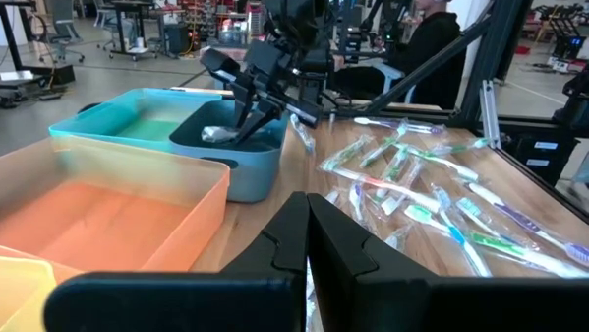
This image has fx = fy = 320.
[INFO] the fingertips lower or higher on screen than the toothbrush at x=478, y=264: higher
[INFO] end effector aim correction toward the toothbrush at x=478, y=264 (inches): 7.6 right, 6.1 down
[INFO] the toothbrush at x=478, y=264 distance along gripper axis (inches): 6.6
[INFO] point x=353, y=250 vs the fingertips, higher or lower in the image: lower
